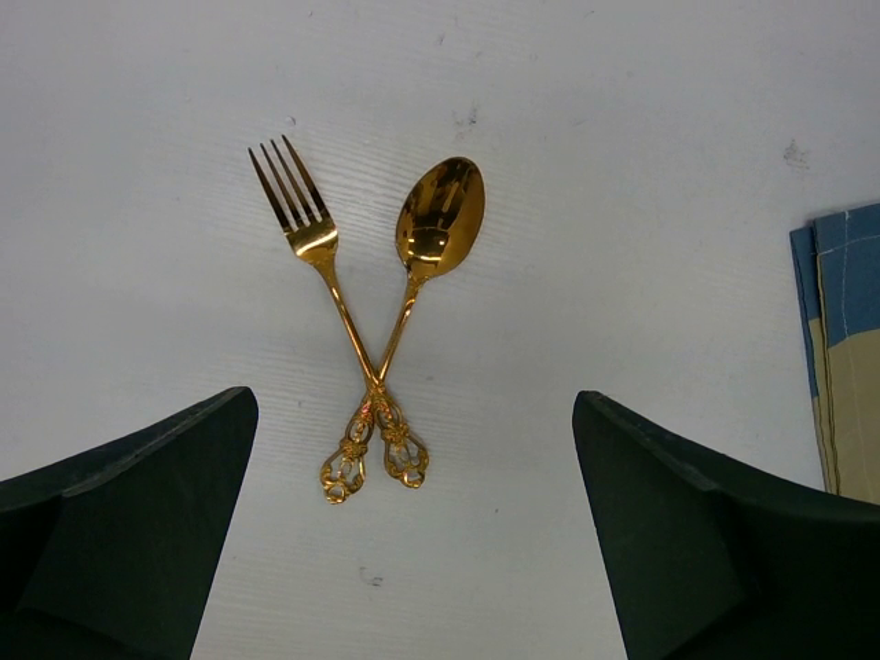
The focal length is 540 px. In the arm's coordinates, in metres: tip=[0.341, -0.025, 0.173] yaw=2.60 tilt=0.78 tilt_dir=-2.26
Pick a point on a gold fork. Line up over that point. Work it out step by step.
Gold fork: pixel (312, 241)
Spot straight below the gripper: (388, 339)
Gap right in the image ≈ -0.040 m
Gap up in the image ≈ 0.053 m
Image right, in the arm's axes = (cos(yaw), sin(yaw)) = (cos(2.60), sin(2.60)) = (-0.857, 0.516)
Image up, in the arm's axes = (-sin(yaw), cos(yaw)) = (-0.516, -0.857)
Move = gap right × image right + gap up × image up = -0.040 × (-0.857, 0.516) + 0.053 × (-0.516, -0.857) = (0.007, -0.066) m
Target = tip + move = (0.341, -0.025) + (0.007, -0.066) = (0.348, -0.091) m
Length of the move = √(0.007² + (-0.066)²) = 0.066 m
Lined up already (within 0.02 m)? 0.066 ≥ 0.02, so no
